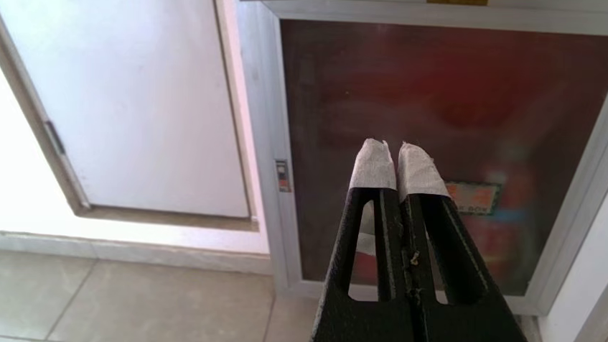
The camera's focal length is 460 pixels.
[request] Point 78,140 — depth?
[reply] 132.2 cm.
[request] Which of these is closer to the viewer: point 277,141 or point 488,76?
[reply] Point 488,76.
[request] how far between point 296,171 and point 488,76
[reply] 41.7 cm.
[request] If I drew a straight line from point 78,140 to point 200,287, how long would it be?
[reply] 54.3 cm.
